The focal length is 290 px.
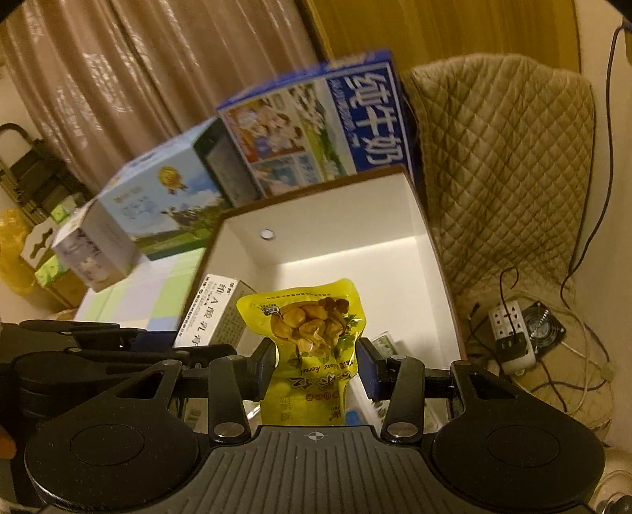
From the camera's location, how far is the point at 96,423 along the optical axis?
0.157 feet

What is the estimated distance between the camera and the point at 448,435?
53mm

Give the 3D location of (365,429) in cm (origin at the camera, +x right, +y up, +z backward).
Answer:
(1.1, -3.4, -5.9)

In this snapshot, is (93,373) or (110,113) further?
(110,113)

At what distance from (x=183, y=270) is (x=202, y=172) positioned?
0.203 meters

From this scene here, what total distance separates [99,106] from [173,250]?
53.28 inches

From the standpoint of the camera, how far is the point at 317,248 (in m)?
0.419

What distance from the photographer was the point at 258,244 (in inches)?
16.40

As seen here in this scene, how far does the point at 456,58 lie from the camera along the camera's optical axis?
1.109ft

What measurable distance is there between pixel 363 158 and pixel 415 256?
0.564 feet

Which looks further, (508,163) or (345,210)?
(508,163)

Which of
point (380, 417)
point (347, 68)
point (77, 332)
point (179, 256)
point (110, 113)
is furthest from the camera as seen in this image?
point (110, 113)

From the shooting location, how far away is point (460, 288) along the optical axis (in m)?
0.647

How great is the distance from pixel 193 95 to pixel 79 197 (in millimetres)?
820

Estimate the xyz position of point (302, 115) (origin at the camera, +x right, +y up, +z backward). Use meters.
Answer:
(-0.018, 0.231, -0.387)

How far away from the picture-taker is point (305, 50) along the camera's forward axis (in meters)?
0.951

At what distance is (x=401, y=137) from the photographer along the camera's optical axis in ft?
1.248

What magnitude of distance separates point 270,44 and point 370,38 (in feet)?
2.930

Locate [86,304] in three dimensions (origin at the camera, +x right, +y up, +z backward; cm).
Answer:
(-60.9, -8.0, -61.4)

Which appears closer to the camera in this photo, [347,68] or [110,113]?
[347,68]

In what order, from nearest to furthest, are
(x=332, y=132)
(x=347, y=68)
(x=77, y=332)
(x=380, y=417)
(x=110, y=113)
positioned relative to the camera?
(x=77, y=332) → (x=380, y=417) → (x=347, y=68) → (x=332, y=132) → (x=110, y=113)

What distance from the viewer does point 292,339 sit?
5.63 inches

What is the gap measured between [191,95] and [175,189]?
107.1 cm
